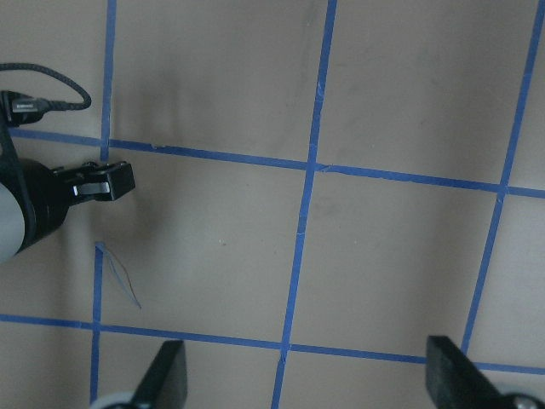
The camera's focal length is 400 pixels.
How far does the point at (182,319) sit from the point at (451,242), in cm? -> Around 36.1 cm
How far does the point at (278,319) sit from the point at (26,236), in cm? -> Around 31.4 cm
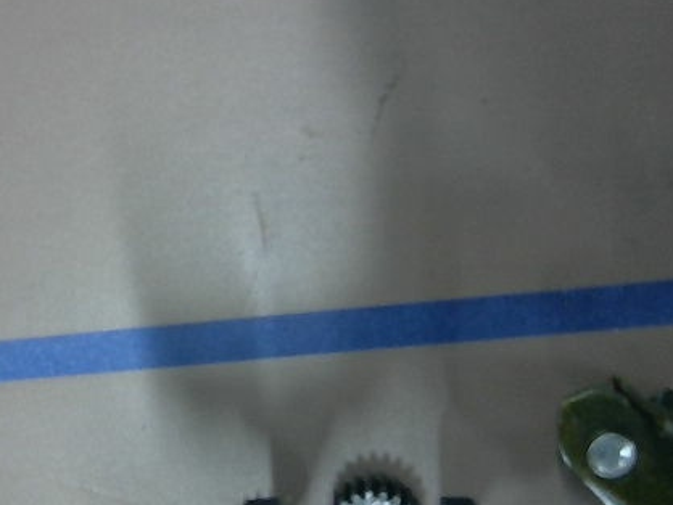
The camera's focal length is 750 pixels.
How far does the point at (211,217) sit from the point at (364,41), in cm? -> Around 5.1 cm
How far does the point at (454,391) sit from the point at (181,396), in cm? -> Around 6.3 cm
